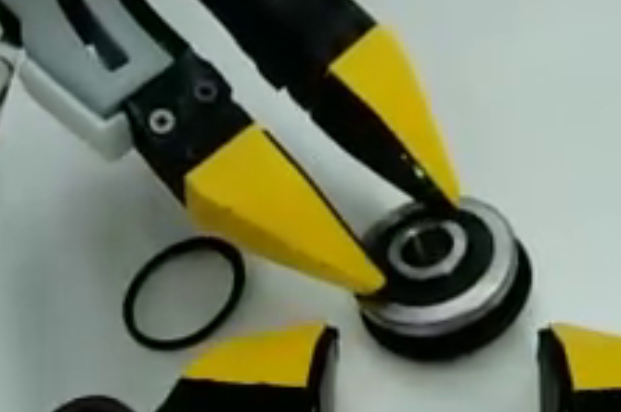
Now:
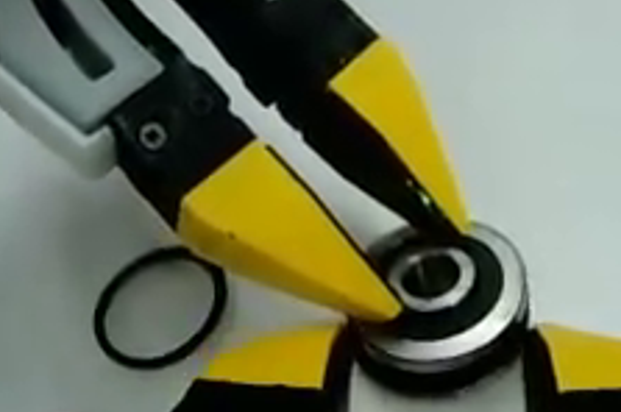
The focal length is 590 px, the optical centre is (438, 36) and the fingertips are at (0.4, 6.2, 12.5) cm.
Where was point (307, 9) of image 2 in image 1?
[310, 1]
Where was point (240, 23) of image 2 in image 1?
[251, 15]
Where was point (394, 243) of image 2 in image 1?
[395, 219]
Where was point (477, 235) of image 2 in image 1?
[470, 208]
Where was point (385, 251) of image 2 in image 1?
[387, 227]
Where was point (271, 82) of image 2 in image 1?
[280, 67]
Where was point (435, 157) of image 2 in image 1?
[430, 135]
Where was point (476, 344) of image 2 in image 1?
[467, 307]
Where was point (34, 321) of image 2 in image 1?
[68, 309]
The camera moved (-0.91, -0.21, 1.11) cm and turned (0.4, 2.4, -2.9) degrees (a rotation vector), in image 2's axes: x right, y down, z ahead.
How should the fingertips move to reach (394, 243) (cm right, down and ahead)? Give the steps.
Match in image 1: (395, 219)
Lens distortion: small
Corrected for the turn = (395, 219) rotated by (-0.4, -2.4, 2.9) degrees = (361, 221)
Parallax in x = 361 − 394 = -33 px
Pixels from centre = 361 − 438 = -77 px
Depth = (focal length × move right − pixels from centre × move ahead) ÷ parallax = (590 × (-0.91) − (-77) × 1.11) ÷ (-33) = (-536.9 − (-85.47)) ÷ (-33) = -451.43 ÷ (-33) = 13.7 cm
Right of the camera ≈ -1.1 cm
Down from the camera ≈ 5.0 cm
Offset = (right, down, depth) − fingertips = (-1.1, 5.0, 13.7) − (0.4, 6.2, 12.5) = (-1.5, -1.2, 1.2) cm
If I closed now, would that point be between the fingertips? maybe
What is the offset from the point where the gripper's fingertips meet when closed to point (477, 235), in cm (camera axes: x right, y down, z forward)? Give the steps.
Match in image 1: (470, 208)
Lens distortion: small
Corrected for the turn = (470, 208) rotated by (-0.4, -2.4, 2.9) degrees = (436, 213)
Parallax in x = 436 − 477 = -41 px
Pixels from centre = 436 − 438 = -2 px
Depth = (focal length × move right − pixels from centre × move ahead) ÷ parallax = (590 × (-0.91) − (-2) × 1.11) ÷ (-41) = (-536.9 − (-2.22)) ÷ (-41) = -534.68 ÷ (-41) = 13.0 cm
Right of the camera ≈ 0.9 cm
Down from the camera ≈ 4.6 cm
Offset = (right, down, depth) − fingertips = (0.9, 4.6, 13.0) − (0.4, 6.2, 12.5) = (0.5, -1.6, 0.5) cm
If I closed now, would that point be between the fingertips? maybe
